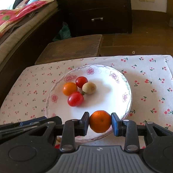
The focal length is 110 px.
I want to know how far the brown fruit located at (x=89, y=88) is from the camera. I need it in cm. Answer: 23.8 cm
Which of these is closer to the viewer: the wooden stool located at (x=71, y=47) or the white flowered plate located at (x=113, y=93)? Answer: The white flowered plate
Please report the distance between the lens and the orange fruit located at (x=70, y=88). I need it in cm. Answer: 24.3 cm
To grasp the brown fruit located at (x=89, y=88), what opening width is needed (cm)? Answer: 3.1 cm
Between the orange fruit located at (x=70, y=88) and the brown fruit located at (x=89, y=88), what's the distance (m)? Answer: 0.045 m
